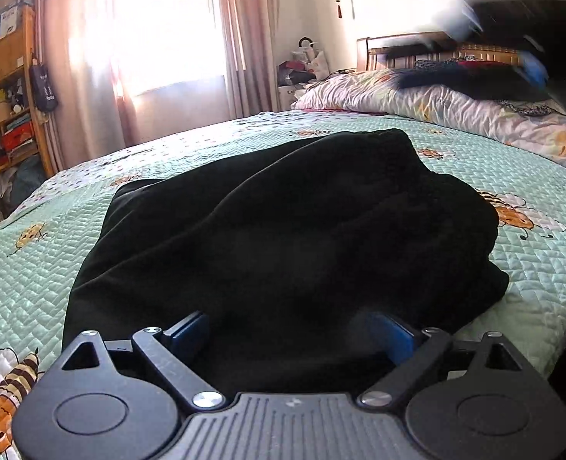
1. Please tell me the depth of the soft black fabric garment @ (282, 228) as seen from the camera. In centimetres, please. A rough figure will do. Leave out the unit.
18
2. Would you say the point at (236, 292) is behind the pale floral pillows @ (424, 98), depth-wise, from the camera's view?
No
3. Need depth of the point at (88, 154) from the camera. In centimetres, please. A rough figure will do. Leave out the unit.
185
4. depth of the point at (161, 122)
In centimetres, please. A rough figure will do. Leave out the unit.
219
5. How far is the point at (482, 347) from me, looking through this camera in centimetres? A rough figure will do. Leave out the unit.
7
